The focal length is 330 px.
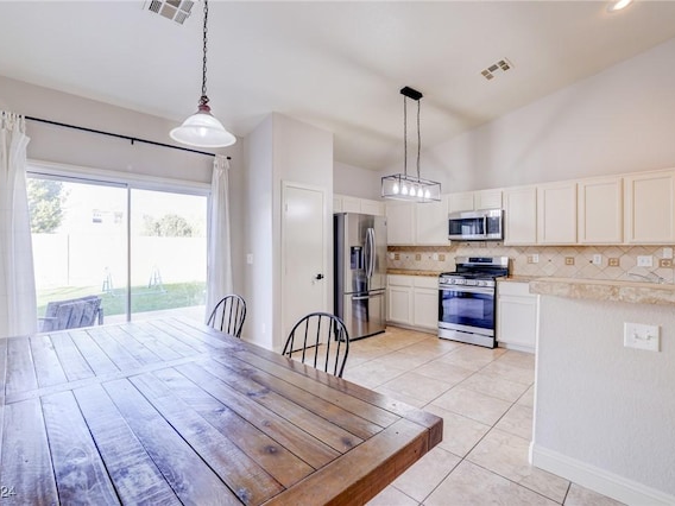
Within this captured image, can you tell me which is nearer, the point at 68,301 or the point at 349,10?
the point at 349,10

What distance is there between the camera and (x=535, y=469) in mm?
2027

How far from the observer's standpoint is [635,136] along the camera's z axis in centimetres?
394

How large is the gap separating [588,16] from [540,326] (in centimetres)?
306

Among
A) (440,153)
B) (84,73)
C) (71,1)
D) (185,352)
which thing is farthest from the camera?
(440,153)

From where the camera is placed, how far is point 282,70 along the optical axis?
11.0ft

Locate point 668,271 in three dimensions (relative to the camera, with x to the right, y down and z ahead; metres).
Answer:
(3.63, 0.20, 3.72)

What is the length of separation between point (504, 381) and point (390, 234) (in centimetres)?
311

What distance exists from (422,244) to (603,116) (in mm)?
2740

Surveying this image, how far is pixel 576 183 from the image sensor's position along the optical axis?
403 centimetres

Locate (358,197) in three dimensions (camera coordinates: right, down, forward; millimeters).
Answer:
(356, -967, 5789)

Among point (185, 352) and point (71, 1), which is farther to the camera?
point (71, 1)

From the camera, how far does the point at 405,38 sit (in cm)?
312

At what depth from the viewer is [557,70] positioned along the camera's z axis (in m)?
3.96

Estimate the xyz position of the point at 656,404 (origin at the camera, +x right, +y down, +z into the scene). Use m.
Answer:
(1.60, 0.76, 1.70)

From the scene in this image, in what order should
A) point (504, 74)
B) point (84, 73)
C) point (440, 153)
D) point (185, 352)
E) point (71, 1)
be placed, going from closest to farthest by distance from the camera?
point (185, 352) < point (71, 1) < point (84, 73) < point (504, 74) < point (440, 153)

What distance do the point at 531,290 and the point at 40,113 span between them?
14.4 ft

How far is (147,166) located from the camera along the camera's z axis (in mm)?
3709

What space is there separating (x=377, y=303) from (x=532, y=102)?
3.57 m

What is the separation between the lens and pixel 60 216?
10.6ft

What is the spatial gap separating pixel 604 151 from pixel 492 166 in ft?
4.24

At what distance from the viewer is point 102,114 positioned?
338 cm

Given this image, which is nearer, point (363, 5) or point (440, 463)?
point (440, 463)
